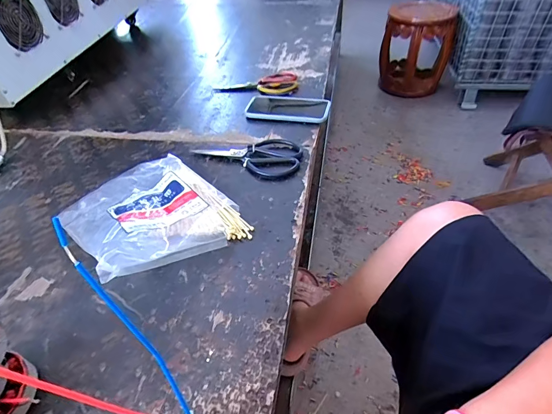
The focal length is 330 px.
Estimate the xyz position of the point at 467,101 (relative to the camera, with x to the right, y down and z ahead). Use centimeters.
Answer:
(89.6, -49.6, 156.4)

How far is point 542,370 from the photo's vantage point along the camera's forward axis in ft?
0.950

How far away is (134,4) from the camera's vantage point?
114.8 centimetres

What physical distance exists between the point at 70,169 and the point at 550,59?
1813 mm

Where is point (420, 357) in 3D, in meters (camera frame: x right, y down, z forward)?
(0.202, 0.210, 0.466)

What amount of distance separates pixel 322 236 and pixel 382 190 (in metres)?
0.322

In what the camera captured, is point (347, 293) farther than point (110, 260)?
Yes

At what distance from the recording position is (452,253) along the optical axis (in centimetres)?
44.3

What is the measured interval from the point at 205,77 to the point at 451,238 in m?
0.699

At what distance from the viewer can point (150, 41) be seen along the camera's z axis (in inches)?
42.66

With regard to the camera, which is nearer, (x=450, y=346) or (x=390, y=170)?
(x=450, y=346)

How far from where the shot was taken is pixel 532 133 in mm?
912

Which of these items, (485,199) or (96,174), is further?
(485,199)

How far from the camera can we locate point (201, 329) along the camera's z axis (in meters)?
0.376

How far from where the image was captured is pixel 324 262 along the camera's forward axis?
1079 mm

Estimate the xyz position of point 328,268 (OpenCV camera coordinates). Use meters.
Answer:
(0.169, 0.197, 1.067)

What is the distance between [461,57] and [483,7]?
0.661ft

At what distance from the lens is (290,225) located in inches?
18.68

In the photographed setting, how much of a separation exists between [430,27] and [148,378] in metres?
1.676

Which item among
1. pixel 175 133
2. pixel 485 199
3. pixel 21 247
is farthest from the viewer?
pixel 485 199

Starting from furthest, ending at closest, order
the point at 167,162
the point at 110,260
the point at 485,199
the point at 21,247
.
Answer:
the point at 485,199, the point at 167,162, the point at 21,247, the point at 110,260

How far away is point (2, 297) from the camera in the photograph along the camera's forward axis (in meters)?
0.427

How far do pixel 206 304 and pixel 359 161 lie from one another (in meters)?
1.138
